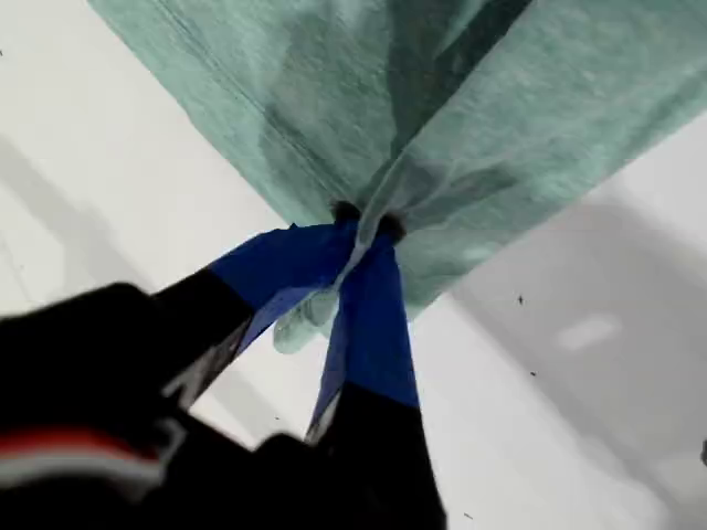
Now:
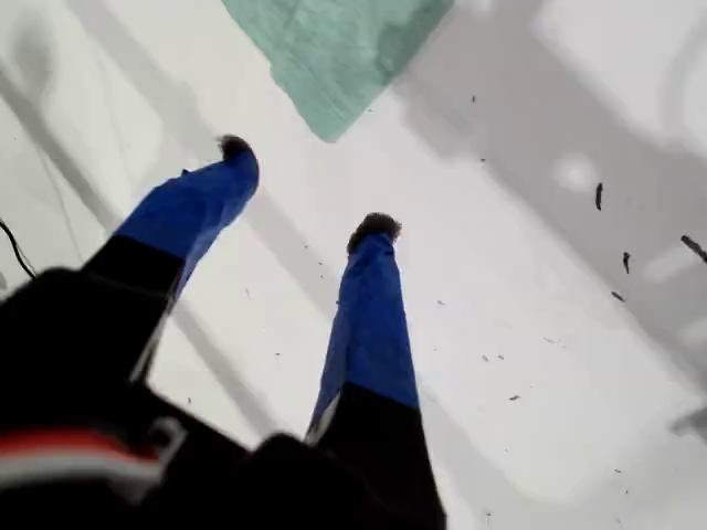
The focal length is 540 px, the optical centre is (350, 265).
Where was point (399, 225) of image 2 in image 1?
hidden
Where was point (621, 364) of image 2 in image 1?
out of view
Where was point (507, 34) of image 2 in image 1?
[525, 253]
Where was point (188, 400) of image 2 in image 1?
hidden
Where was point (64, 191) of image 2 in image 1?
out of view
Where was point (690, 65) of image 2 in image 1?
out of view
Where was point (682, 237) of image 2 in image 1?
out of view
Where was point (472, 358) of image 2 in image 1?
out of view
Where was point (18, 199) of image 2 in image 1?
out of view
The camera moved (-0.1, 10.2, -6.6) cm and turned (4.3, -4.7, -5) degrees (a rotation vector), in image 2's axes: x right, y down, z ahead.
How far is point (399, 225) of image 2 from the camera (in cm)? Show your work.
Match in image 1: hidden, so can't triangulate
Depth ≈ 28.1 cm
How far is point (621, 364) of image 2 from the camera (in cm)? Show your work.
Match in image 1: out of view, so can't triangulate
Depth ≈ 24.2 cm
